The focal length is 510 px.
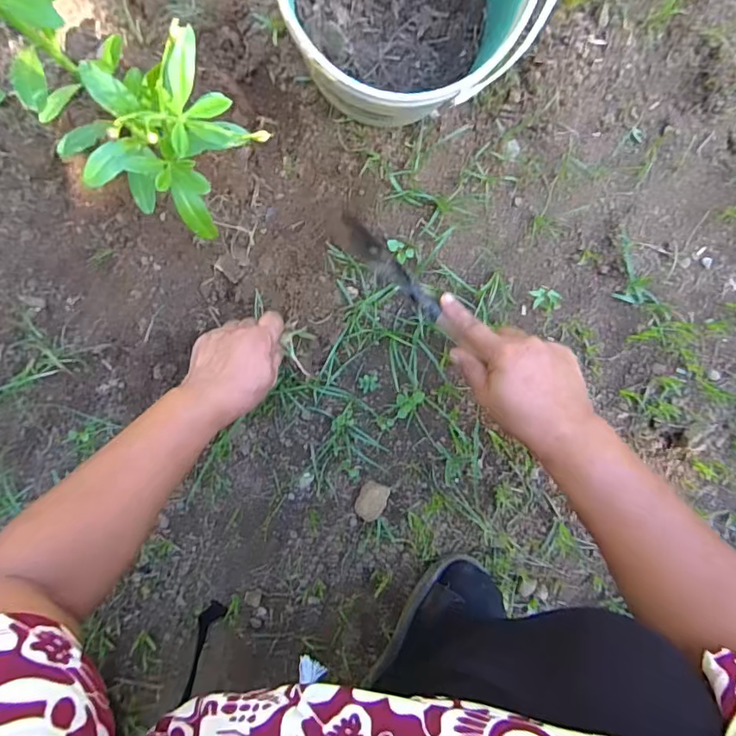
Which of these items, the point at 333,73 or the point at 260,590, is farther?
the point at 260,590

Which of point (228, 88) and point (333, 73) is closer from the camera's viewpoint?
point (333, 73)

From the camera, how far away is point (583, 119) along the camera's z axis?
1.718ft

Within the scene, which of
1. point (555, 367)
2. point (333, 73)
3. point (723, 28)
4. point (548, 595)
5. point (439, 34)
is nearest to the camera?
point (333, 73)

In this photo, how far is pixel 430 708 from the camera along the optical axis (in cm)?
24.5

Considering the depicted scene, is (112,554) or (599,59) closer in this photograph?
(112,554)

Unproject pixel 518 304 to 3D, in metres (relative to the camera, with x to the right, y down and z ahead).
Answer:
(0.164, -0.069, 0.554)

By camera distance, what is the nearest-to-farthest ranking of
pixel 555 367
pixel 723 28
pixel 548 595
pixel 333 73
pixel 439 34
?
pixel 333 73, pixel 555 367, pixel 439 34, pixel 723 28, pixel 548 595

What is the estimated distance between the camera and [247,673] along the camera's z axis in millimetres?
623

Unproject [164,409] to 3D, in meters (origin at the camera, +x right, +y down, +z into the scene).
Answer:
(-0.170, 0.035, 0.424)

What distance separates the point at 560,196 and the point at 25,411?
65.9cm

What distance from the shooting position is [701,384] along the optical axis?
0.543 m

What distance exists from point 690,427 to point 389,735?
460 millimetres

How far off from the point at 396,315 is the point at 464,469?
18.8cm

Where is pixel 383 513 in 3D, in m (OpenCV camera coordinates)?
(0.019, 0.169, 0.592)

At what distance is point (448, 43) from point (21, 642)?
1.712 ft

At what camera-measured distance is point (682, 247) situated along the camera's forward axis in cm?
54.0

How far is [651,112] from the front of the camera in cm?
52.5

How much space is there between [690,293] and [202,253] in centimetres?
52.9

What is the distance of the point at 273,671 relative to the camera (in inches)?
24.31

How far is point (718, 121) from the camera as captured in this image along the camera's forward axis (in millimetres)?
518

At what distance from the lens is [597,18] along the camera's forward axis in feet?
1.609

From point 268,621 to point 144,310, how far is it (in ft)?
1.298
